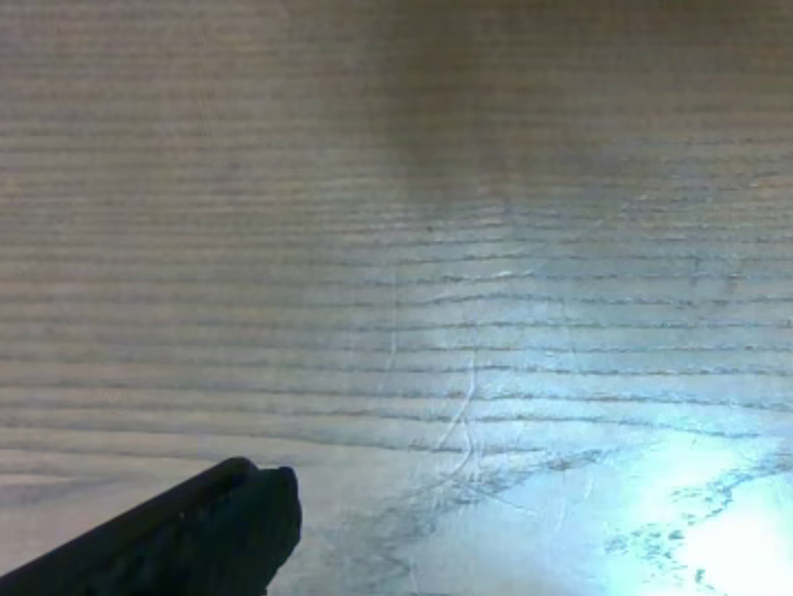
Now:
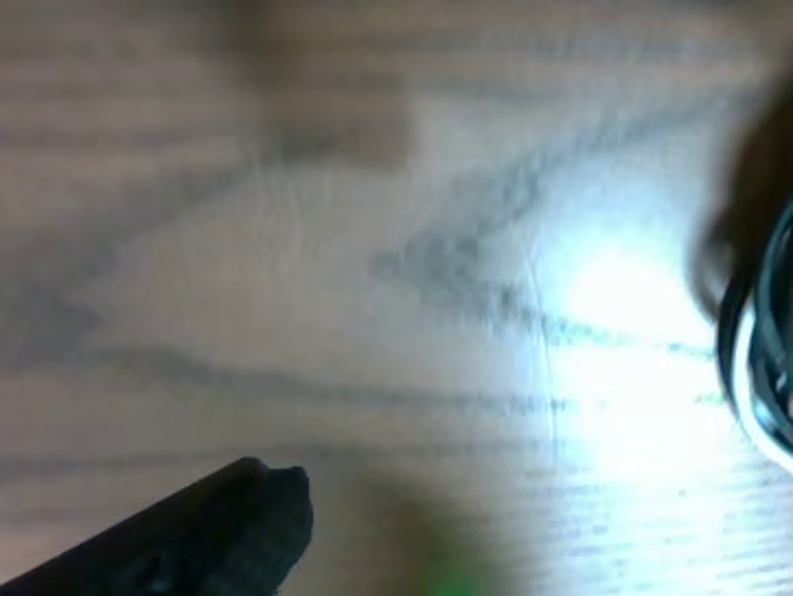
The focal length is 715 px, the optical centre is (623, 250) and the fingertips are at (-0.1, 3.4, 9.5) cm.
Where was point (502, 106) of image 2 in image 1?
[712, 439]
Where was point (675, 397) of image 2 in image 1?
out of view
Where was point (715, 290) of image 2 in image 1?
out of view
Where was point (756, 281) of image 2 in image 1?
out of view
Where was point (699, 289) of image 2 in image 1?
out of view
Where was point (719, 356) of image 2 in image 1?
out of view
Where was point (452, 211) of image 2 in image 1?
[669, 511]
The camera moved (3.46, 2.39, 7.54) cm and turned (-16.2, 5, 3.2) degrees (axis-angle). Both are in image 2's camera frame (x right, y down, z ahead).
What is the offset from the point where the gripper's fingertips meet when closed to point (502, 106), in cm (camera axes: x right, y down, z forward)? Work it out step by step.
Match in image 1: (712, 439)
Lens distortion: small
Corrected for the turn = (712, 439) rotated by (16.2, -5, -3.2) degrees = (651, 229)
Shift in x = 651 - 502 = 149 px
Pixels from centre = 651 - 623 = 28 px
Depth = (focal length * move right - pixels from centre * move ahead) / shift = (715 * 3.46 - 28 * 7.54) / 149 = (2473.9 - 211.12) / 149 = 2262.78 / 149 = 15.2 cm
Right of the camera = (x - centre x) * depth / focal length = (502 - 623) * 15.2 / 715 = -2.6 cm
Down from the camera = (y - centre y) * depth / focal length = (106 - 250) * 15.2 / 715 = -3.1 cm
Offset = (right, down, depth) - fingertips = (-2.6, -3.1, 15.2) - (-0.1, 3.4, 9.5) = (-2.5, -6.5, 5.7) cm
Would the fingertips close on that exact spot? no
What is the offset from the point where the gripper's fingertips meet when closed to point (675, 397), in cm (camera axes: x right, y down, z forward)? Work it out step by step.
Match in image 1: out of view, so can't triangulate
Estimated depth: about 18.9 cm
Right of the camera = (x - centre x) * depth / focal length = (675 - 623) * 18.9 / 715 = 1.4 cm
Down from the camera = (y - centre y) * depth / focal length = (397 - 250) * 18.9 / 715 = 3.9 cm
Offset = (right, down, depth) - fingertips = (1.4, 3.9, 18.9) - (-0.1, 3.4, 9.5) = (1.5, 0.5, 9.4) cm
Would the fingertips close on that exact spot? no
